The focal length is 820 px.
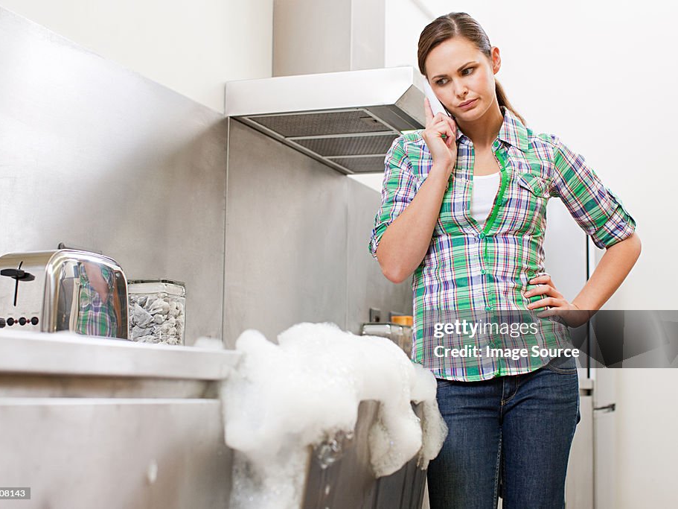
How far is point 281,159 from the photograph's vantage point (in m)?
2.45

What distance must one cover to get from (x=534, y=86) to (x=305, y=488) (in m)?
3.19

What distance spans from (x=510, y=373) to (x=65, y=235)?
0.90m

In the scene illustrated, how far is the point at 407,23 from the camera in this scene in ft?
10.9

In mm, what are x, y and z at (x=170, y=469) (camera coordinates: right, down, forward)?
(-147, 187, 715)

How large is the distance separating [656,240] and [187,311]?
2206 mm

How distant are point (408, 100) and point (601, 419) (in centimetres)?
172

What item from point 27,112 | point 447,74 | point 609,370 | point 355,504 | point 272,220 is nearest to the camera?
point 355,504

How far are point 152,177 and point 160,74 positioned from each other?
25 centimetres

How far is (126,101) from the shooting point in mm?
1767

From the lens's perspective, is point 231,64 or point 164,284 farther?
point 231,64

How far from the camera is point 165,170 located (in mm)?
1902

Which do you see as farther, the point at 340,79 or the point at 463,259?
the point at 340,79

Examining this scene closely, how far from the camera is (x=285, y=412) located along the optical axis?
78 centimetres

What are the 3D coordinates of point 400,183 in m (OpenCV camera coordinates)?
(0.10, -0.11, 1.28)

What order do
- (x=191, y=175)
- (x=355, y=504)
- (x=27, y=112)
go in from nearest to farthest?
(x=355, y=504)
(x=27, y=112)
(x=191, y=175)

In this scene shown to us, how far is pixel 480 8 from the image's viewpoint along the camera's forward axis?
3.87 metres

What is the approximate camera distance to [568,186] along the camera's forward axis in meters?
1.31

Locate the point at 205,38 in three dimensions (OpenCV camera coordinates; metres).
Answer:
(-0.34, -0.55, 2.10)

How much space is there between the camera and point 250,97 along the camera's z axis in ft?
7.08

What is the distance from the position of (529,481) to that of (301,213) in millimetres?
1535

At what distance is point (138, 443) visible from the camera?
2.22ft
